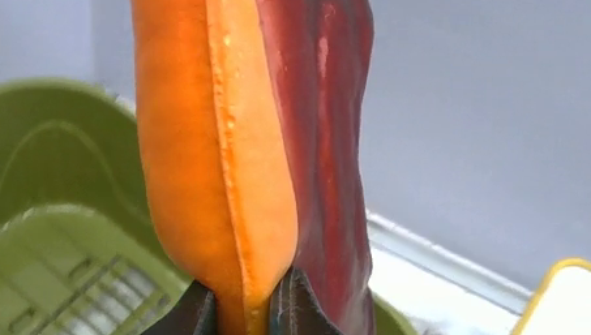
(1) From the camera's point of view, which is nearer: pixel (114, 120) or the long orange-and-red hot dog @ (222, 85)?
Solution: long orange-and-red hot dog @ (222, 85)
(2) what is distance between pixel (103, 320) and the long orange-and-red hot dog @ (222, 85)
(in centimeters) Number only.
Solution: 41.2
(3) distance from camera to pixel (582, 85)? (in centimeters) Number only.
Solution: 43.6
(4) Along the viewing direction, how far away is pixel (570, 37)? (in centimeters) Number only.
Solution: 41.3
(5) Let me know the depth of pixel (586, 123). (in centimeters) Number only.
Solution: 45.6
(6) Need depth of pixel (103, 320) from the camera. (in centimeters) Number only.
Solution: 46.4
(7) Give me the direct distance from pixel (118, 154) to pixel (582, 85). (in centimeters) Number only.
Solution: 36.2
